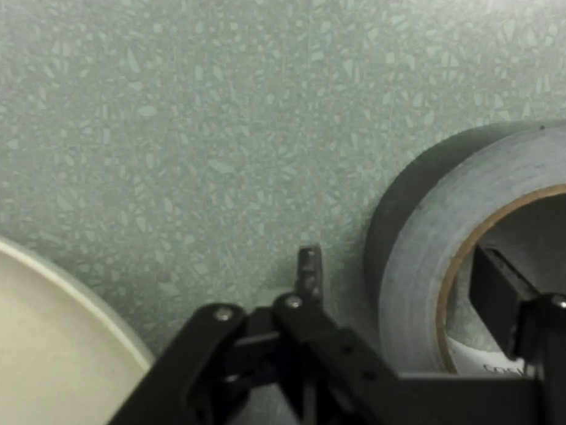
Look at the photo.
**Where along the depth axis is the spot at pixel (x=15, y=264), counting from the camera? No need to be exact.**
About 19 centimetres.

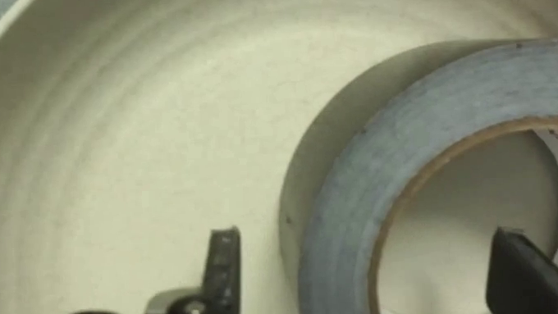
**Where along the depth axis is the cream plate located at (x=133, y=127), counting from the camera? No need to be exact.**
About 19 centimetres.

